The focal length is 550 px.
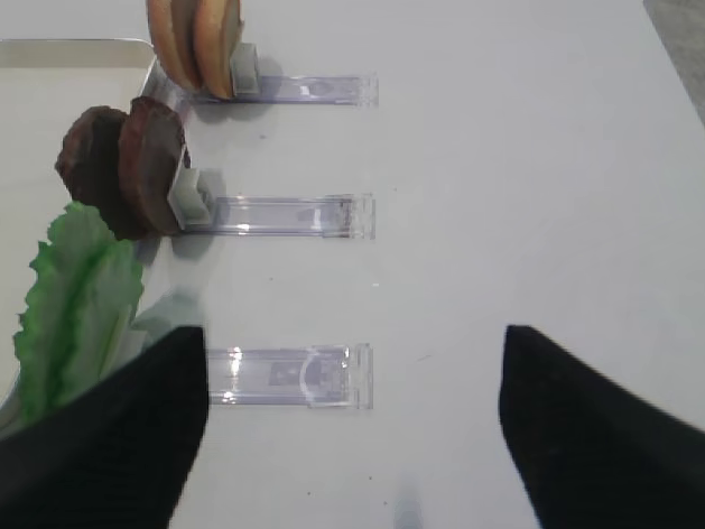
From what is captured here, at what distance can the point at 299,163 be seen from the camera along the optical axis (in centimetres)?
44.2

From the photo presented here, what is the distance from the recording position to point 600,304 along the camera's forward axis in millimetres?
361

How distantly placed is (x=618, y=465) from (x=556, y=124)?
0.43 meters

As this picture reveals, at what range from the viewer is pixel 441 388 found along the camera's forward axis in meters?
0.33

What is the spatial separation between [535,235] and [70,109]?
40.8 cm

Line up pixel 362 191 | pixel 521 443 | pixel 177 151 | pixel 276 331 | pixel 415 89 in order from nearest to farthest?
pixel 521 443 → pixel 276 331 → pixel 177 151 → pixel 362 191 → pixel 415 89

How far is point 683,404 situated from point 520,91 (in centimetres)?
28.9

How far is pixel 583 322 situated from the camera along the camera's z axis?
0.35m

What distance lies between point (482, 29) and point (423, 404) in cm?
39.1

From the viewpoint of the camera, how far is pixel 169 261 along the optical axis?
39.1cm

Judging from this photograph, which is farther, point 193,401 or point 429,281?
point 429,281

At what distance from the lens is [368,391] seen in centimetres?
33.2

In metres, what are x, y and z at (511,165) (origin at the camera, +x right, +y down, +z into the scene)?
(0.127, -0.079, 0.433)

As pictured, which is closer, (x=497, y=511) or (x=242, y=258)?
(x=497, y=511)

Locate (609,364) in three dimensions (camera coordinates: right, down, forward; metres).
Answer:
(0.156, 0.061, 0.337)

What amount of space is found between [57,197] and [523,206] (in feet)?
1.17

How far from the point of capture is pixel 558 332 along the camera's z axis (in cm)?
35.0

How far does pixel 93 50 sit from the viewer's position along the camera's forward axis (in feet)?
1.66

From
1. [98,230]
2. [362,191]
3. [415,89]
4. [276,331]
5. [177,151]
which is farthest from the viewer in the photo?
[415,89]

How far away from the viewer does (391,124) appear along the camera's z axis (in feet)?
1.52

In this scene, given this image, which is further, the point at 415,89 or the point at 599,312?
the point at 415,89

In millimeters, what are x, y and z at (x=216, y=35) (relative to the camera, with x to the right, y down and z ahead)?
(-104, -176, 418)

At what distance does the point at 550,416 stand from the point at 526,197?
34.1cm
